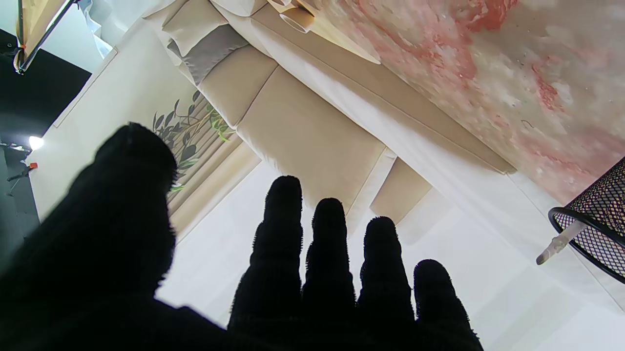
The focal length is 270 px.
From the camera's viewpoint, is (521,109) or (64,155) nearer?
(521,109)

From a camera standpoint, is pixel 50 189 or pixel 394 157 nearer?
pixel 394 157

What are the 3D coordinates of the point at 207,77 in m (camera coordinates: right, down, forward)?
(-0.323, -0.304, 0.788)

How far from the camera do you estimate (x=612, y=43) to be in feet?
0.619

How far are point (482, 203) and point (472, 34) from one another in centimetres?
31.1

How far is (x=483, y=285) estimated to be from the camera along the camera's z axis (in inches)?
18.36

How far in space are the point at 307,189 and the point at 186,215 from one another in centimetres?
32.8

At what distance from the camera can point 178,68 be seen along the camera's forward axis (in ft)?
2.755

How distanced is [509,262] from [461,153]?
0.694ft

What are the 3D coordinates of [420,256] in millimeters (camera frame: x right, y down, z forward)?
(196, 144, 503)

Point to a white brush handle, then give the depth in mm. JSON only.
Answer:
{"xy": [557, 244], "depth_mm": 196}

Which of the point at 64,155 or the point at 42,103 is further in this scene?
the point at 42,103

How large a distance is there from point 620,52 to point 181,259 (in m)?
0.781

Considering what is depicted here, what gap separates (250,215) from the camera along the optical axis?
2.060 ft

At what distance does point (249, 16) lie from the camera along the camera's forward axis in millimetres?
794

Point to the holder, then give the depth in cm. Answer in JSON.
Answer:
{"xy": [598, 219], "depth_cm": 20.1}

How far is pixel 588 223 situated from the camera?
204mm

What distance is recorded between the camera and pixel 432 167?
0.532 meters

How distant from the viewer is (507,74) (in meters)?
0.309
